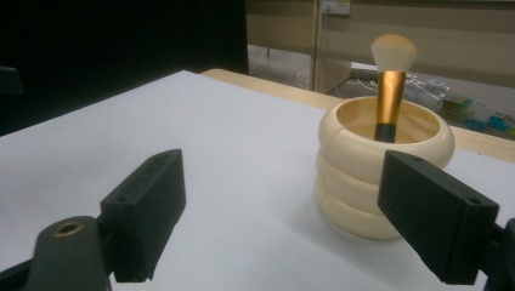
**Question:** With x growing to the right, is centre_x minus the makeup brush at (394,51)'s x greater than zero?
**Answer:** No

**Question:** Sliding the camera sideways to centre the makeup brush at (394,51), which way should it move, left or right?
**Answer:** Right

